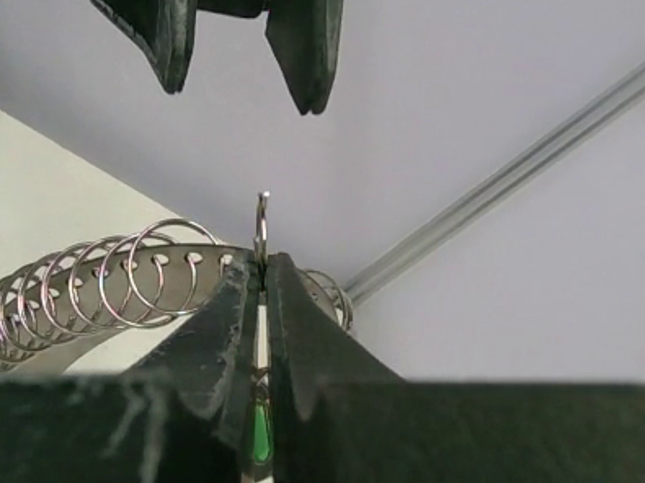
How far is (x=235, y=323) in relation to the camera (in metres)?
0.100

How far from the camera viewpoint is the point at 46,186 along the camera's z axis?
670 mm

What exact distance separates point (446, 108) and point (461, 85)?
0.123ft

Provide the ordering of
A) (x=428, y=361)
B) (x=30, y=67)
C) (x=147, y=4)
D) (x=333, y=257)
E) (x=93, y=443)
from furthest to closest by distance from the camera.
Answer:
(x=333, y=257) → (x=428, y=361) → (x=30, y=67) → (x=147, y=4) → (x=93, y=443)

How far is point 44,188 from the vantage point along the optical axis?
666 mm

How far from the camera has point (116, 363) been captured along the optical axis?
612 millimetres

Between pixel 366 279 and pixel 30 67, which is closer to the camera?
pixel 30 67

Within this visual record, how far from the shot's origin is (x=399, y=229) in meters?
1.019

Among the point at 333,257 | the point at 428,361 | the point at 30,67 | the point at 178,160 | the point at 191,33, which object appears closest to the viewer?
the point at 191,33

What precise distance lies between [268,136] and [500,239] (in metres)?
0.368

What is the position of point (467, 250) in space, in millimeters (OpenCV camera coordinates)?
(215, 12, 974)

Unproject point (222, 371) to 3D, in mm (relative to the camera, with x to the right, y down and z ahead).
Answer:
(-13, 16, 81)

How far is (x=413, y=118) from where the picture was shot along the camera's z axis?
2.855ft

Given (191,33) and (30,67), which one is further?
(30,67)

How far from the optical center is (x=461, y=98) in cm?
86.2

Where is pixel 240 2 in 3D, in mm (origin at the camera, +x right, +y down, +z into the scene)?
(-28, -82, 212)

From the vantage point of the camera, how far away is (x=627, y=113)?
88.5cm

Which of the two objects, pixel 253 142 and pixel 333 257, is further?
pixel 333 257

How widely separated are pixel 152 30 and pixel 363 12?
63.0 centimetres

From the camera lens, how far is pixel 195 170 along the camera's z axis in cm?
86.8

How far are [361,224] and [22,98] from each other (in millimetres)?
519

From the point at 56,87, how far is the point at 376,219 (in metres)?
0.504

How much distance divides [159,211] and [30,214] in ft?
0.665
